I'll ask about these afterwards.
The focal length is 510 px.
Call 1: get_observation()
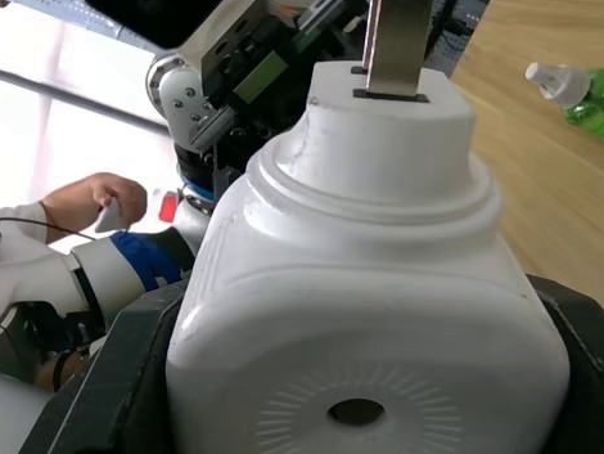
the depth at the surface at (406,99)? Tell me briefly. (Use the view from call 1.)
It's roughly 2.7 inches from the lens.
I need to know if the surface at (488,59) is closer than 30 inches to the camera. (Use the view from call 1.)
yep
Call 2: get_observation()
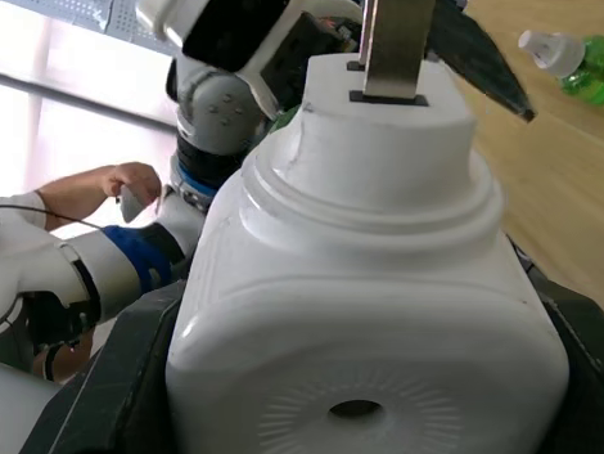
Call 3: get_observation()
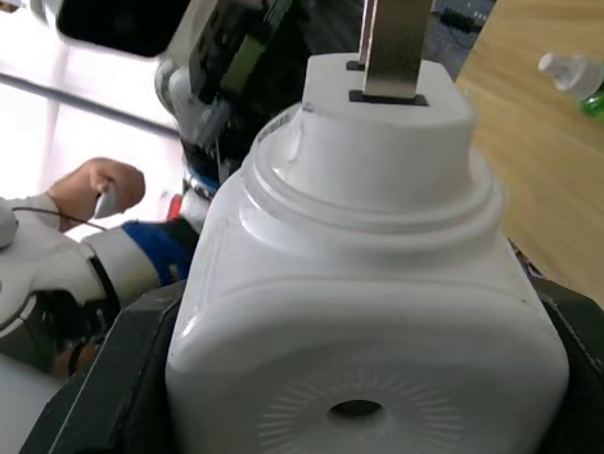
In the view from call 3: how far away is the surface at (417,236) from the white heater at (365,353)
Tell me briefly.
Somewhere around 0.6 inches.
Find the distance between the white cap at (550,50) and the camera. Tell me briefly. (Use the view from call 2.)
13.8 inches.
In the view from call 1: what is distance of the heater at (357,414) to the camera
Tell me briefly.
Approximately 2.9 inches.
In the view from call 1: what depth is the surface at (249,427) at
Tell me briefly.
Roughly 2.8 inches.
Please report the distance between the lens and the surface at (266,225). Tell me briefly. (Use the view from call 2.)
Estimated at 2.7 inches.
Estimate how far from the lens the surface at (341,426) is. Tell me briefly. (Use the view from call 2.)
The depth is 3.0 inches.
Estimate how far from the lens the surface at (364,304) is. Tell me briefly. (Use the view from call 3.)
2.4 inches or so.
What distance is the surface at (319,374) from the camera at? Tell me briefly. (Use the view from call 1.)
About 2.6 inches from the camera.
